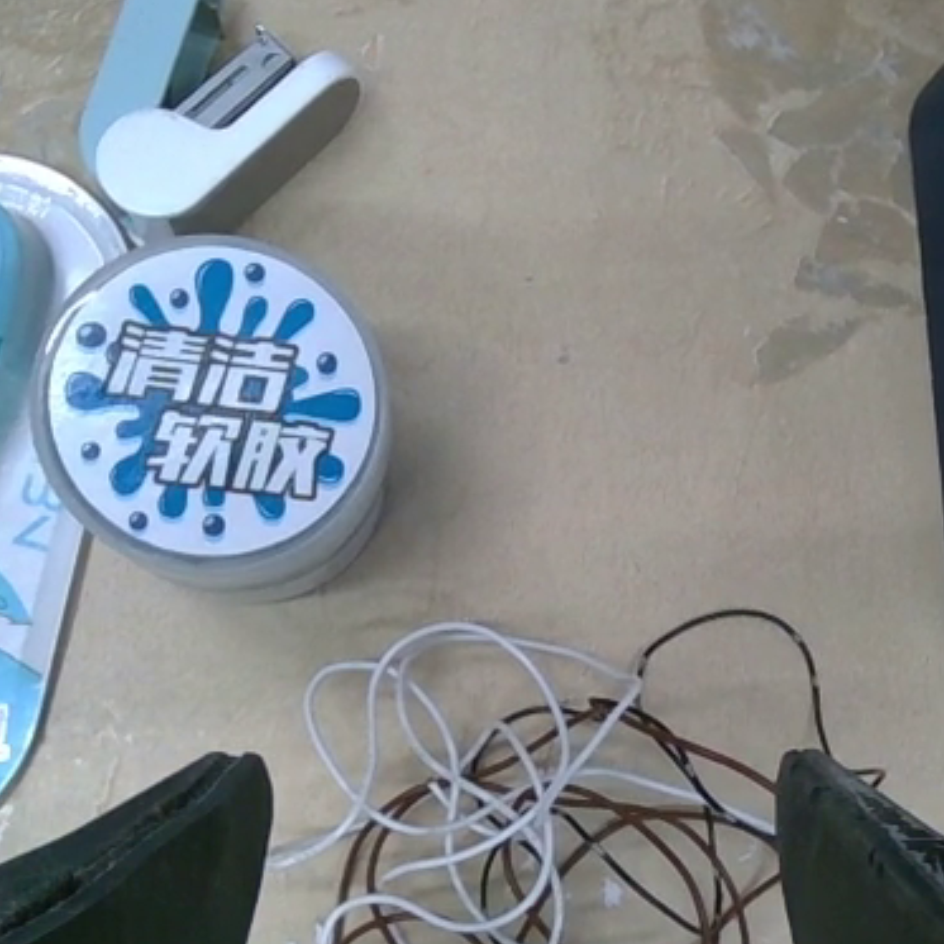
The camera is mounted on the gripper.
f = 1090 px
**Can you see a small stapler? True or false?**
true

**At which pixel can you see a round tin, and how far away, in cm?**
(206, 406), 19.9 centimeters

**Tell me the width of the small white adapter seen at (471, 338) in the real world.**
I'd need a view that shows the small white adapter, and this one doesn't.

